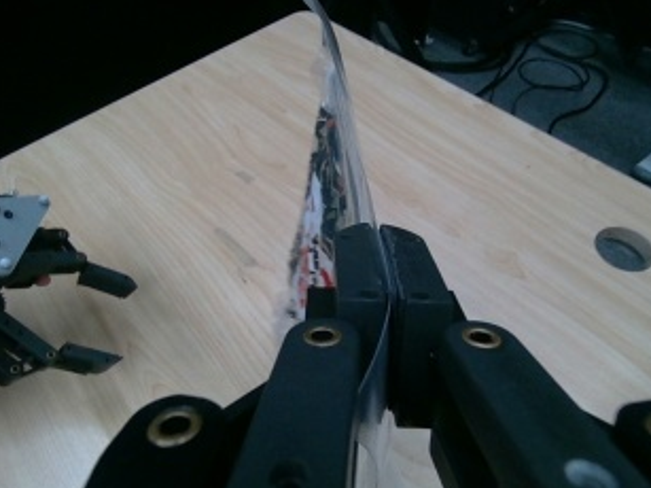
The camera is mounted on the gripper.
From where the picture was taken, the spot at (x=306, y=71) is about 597 millimetres away.
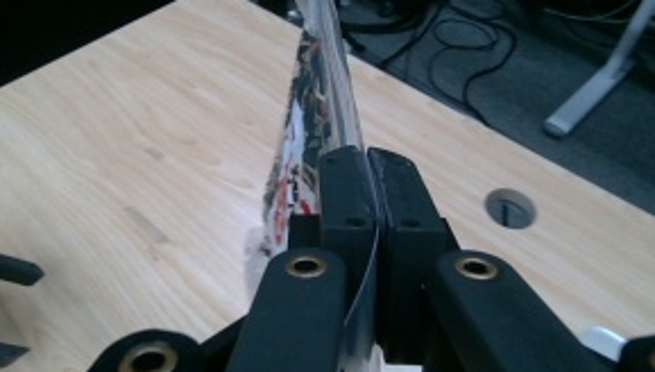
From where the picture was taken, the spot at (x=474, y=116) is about 1477 millimetres away.
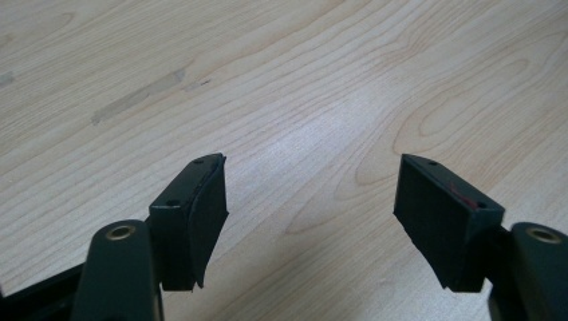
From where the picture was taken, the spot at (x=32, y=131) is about 166 millimetres away.
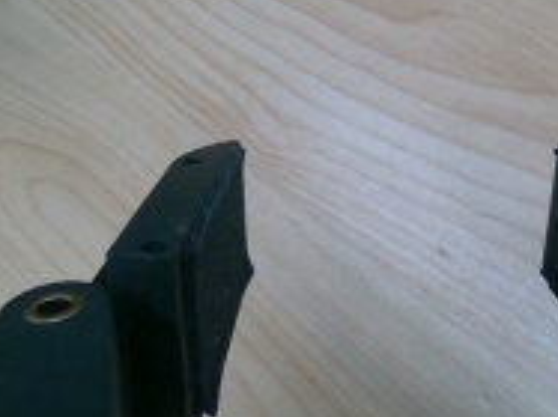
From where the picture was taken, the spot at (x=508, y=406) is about 142 millimetres away.
